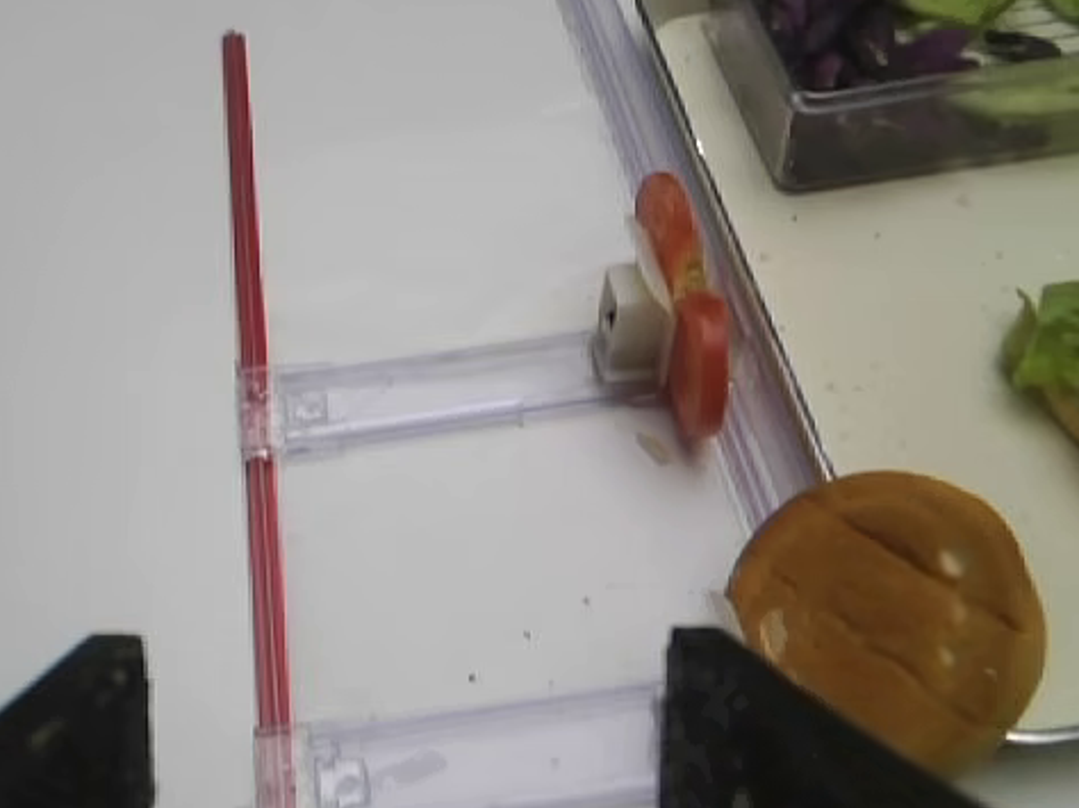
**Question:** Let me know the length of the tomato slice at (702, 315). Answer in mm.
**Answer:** 47mm

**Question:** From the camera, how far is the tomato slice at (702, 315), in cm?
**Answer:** 34.9cm

